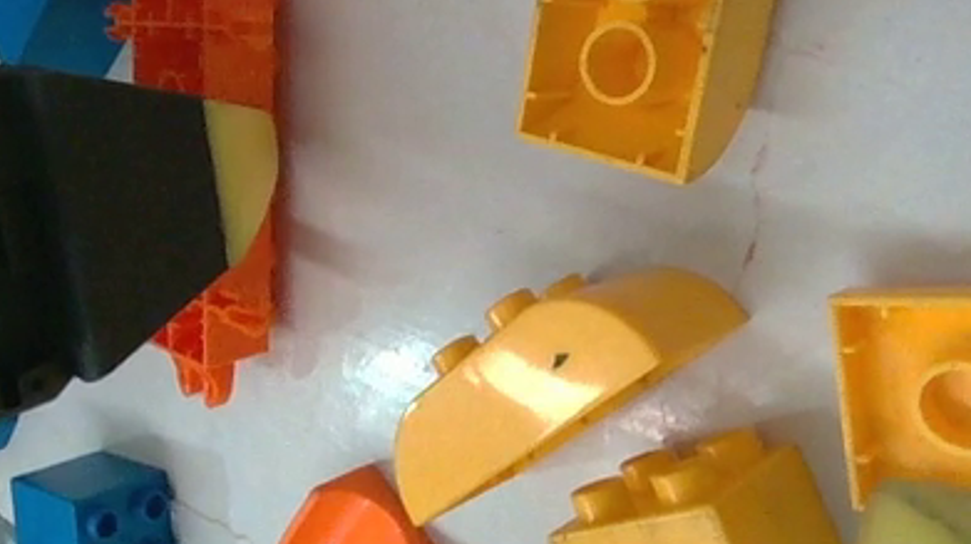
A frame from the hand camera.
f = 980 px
Prompt: Copying the photo's arrangement of the long orange plastic brick located at [197, 23] and the curved yellow brick located at [577, 349] onto a shelf, which side would the curved yellow brick located at [577, 349] occupy, right or left? Format: JSON
Response: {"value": "right"}

Prompt: Taking x as the pixel column, increasing rightward, which object would argmin over x return: the curved yellow brick located at [577, 349] or the long orange plastic brick located at [197, 23]? Format: JSON
Response: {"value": "the long orange plastic brick"}

